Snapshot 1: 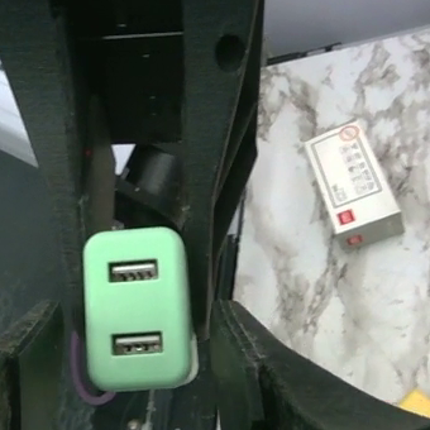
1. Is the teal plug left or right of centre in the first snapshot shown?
Left
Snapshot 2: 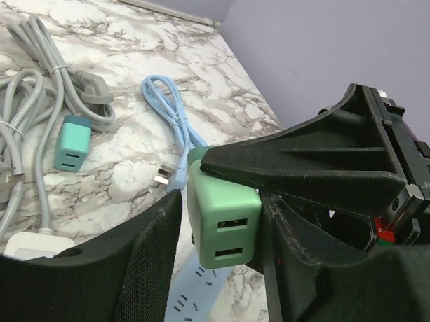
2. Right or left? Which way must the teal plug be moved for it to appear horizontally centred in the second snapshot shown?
Right
